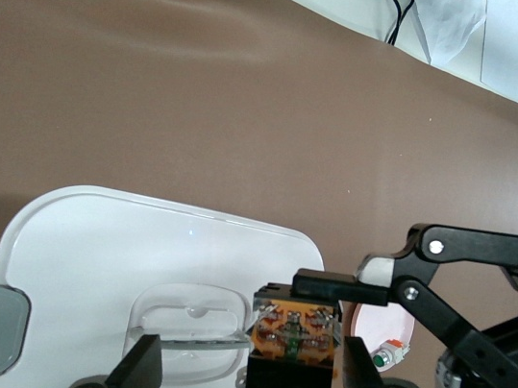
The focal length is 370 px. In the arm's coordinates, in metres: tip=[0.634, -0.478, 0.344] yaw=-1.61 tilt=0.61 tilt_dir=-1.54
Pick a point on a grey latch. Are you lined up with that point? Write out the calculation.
Grey latch: at (1, 312)
Where the gripper would land if it went straight down: (251, 361)
Error right in the picture: about -0.095 m
Error up in the picture: about -0.006 m (measured in the arm's xy plane; from this camera angle, the point appears above the landing spot)
Picture right, in the arm's axes = (cos(yaw), sin(yaw)) = (cos(-1.61), sin(-1.61)) = (-0.039, -0.999)
Picture up, in the arm's axes = (-sin(yaw), cos(yaw)) = (0.999, -0.039)
Move = error right * picture right + error up * picture up = -0.095 * (-0.039, -0.999) + (-0.006) * (0.999, -0.039) = (-0.002, 0.095) m
Target = tip + move = (0.634, -0.478) + (-0.002, 0.095) = (0.632, -0.383) m
Distance to move = sqrt((-0.002)^2 + 0.095^2) = 0.095 m
Lined up (within 0.02 m)? 0.095 >= 0.02, so no
